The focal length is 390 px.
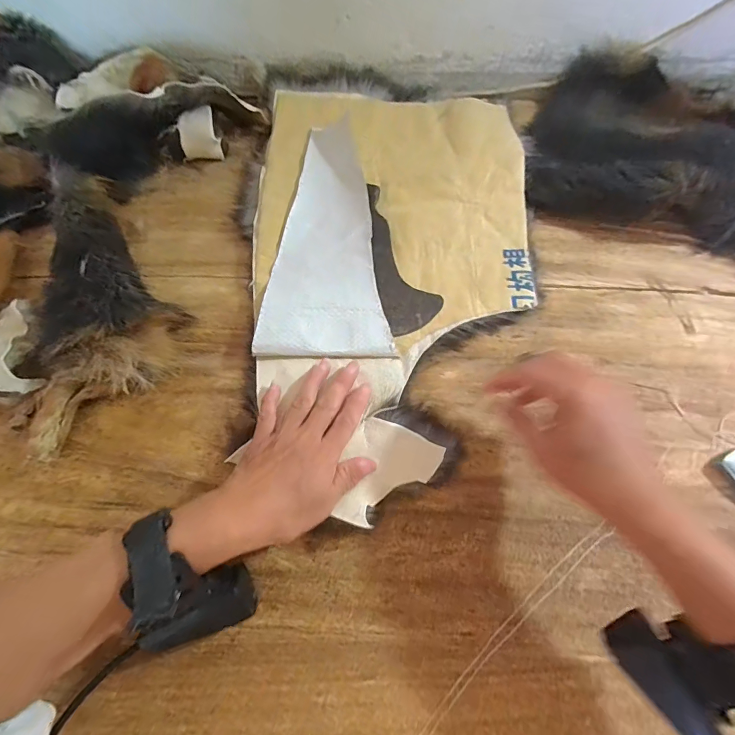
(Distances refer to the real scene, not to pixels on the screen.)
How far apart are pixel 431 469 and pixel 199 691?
22.4 cm

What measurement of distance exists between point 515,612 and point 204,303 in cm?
37.4

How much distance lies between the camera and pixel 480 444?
328 millimetres

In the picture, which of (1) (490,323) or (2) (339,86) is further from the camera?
(2) (339,86)

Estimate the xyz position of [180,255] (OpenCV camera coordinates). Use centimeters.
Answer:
(-19.5, -11.6, 40.9)

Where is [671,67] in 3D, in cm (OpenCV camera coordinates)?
(34.5, -34.1, 46.6)

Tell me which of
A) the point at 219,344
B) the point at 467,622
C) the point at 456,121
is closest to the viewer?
the point at 467,622

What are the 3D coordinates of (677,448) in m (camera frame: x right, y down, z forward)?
(0.257, 0.068, 0.328)

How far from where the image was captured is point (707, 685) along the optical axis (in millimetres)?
193

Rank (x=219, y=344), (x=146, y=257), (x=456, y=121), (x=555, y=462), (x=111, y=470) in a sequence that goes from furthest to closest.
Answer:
(x=456, y=121) > (x=146, y=257) > (x=219, y=344) > (x=111, y=470) > (x=555, y=462)

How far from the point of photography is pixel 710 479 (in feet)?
1.043

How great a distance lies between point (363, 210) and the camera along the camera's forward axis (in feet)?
1.312

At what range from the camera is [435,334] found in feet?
1.197

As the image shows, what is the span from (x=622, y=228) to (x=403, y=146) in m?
0.249

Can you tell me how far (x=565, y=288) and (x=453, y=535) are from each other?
0.263 m

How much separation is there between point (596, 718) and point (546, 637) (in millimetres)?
53

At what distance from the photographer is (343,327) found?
355 millimetres

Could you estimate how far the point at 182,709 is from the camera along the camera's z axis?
25.5 cm

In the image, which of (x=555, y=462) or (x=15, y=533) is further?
(x=15, y=533)

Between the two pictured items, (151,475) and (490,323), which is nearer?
(151,475)

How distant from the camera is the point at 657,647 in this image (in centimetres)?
21.3

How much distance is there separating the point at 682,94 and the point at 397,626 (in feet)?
2.076

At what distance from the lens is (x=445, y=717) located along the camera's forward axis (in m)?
0.256
